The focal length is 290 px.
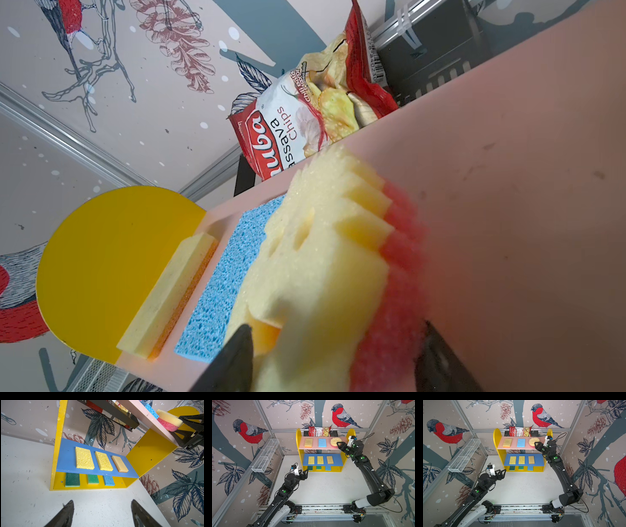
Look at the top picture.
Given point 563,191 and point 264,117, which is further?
point 264,117

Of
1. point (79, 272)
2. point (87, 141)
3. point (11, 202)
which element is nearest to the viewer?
point (79, 272)

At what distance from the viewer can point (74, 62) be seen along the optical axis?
54.8 cm

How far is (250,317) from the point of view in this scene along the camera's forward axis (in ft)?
0.372

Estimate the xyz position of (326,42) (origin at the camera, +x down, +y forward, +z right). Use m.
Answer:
(-0.199, 0.387, 0.021)

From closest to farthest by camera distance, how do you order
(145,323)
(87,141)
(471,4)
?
(471,4), (145,323), (87,141)

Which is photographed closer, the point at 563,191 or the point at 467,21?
the point at 563,191

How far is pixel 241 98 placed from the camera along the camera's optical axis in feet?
1.663

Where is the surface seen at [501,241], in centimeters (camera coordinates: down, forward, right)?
(1.6, 10.7, 7.3)

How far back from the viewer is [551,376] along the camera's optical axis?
7.9 cm

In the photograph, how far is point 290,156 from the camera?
374 millimetres

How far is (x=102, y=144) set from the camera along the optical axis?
2.349 feet

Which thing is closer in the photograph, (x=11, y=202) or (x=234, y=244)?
(x=234, y=244)

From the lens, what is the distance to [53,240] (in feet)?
1.139

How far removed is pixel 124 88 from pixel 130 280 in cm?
36.7

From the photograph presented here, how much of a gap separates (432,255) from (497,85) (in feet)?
0.336

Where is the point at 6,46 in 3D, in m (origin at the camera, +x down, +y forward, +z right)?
(-0.261, 0.560, -0.568)

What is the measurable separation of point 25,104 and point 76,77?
188 mm

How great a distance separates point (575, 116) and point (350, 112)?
0.642ft

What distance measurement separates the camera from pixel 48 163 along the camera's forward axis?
0.685 m

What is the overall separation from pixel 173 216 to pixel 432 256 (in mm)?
396

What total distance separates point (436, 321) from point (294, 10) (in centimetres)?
38.3

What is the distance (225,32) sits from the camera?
0.423m
